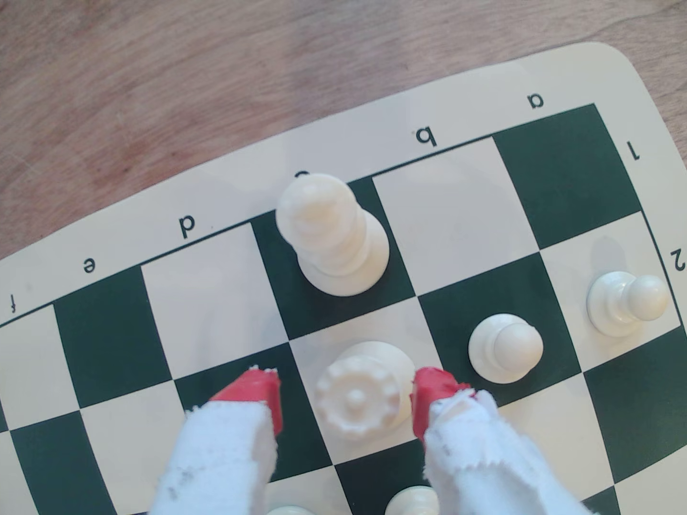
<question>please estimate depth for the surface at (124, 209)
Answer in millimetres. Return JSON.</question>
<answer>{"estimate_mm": 176}</answer>
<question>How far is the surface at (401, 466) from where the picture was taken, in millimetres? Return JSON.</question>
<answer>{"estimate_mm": 153}</answer>
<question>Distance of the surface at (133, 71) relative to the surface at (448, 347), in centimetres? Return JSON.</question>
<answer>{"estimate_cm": 14.1}</answer>
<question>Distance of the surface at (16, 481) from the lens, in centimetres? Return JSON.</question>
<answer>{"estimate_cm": 16.5}</answer>
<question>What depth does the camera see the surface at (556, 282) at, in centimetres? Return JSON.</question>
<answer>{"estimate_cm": 15.7}</answer>
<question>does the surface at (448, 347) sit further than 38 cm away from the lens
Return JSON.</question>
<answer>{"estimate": false}</answer>
